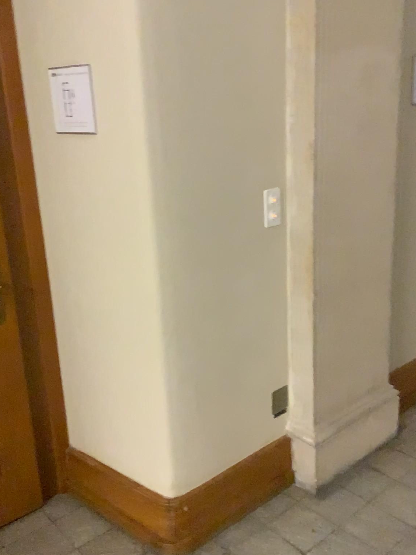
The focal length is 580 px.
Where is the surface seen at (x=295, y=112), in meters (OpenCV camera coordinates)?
(0.31, -0.60, 2.08)

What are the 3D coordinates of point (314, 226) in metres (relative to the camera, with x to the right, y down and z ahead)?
(0.40, -0.19, 2.17)

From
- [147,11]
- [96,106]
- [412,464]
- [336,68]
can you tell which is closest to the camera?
[147,11]

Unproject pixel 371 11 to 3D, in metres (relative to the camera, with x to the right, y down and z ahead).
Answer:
(0.61, -1.00, 2.15)

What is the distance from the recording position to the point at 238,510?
2.34 metres

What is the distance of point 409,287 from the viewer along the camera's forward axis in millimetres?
2878

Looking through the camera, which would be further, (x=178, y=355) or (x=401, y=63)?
(x=401, y=63)

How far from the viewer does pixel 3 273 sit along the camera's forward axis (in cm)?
214

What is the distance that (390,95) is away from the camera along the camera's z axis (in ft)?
7.48

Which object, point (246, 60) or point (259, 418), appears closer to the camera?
point (246, 60)

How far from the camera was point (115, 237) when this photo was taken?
1936 mm

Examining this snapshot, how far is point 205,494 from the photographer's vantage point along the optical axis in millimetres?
2233

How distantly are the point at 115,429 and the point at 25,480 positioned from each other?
481 millimetres

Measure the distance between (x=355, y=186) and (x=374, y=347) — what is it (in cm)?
75

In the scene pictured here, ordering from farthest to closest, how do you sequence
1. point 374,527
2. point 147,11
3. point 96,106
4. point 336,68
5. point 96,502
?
point 96,502 > point 374,527 > point 336,68 > point 96,106 > point 147,11

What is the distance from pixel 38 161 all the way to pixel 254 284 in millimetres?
926

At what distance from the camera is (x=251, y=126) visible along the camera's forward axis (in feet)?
6.65

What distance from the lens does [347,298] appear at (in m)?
2.42

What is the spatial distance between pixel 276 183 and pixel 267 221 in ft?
0.48

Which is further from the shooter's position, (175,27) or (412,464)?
(412,464)

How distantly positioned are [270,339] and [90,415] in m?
0.78

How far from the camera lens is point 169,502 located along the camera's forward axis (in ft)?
7.07

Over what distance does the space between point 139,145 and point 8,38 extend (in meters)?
0.68
